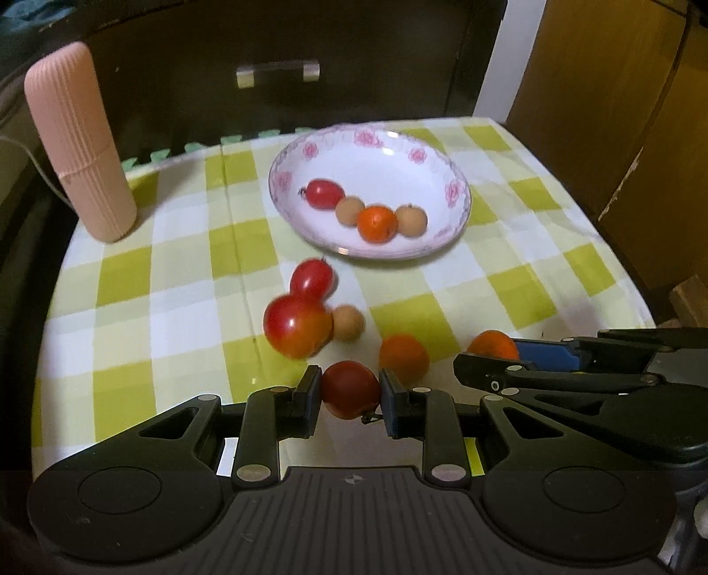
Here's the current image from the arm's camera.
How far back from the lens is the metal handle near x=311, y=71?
about 29.5 cm
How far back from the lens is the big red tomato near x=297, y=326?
about 19.5 cm
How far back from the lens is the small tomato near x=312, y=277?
about 23.0 cm
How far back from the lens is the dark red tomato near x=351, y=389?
about 13.9 cm
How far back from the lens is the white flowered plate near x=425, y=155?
about 31.8 cm
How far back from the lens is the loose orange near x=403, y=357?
about 20.5 cm
